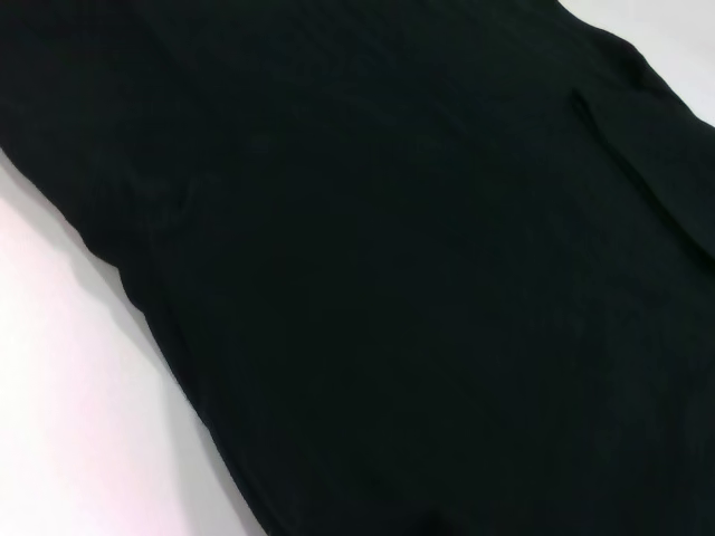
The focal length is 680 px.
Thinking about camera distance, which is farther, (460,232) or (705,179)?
(705,179)

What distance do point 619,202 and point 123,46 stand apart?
289 mm

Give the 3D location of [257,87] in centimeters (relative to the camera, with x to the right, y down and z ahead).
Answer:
(-5.0, -10.0, 37.0)

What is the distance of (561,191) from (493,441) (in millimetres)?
190

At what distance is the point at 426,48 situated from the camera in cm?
46.2

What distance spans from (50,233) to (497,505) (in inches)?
7.52

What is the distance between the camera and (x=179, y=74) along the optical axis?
0.354 m

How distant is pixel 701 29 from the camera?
2.236 feet

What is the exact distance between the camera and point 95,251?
0.851 ft

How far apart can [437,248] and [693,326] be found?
13.4cm

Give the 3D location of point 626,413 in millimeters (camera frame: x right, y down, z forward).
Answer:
(114, 59, 283)

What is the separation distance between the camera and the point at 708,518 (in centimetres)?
26.1

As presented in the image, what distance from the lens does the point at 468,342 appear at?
0.285 m

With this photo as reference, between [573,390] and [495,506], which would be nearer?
[495,506]

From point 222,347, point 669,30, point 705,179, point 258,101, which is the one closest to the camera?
point 222,347

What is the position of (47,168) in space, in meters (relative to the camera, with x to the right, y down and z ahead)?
(-0.123, -0.042, 0.279)

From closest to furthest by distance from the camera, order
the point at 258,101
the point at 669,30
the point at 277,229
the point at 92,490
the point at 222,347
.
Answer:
the point at 92,490, the point at 222,347, the point at 277,229, the point at 258,101, the point at 669,30

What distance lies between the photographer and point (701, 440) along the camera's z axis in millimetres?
287

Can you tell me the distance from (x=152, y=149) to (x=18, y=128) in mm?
54

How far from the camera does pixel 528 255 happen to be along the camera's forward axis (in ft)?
1.116

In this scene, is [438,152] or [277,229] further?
[438,152]

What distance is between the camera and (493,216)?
1.166 ft

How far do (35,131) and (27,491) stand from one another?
0.160 meters
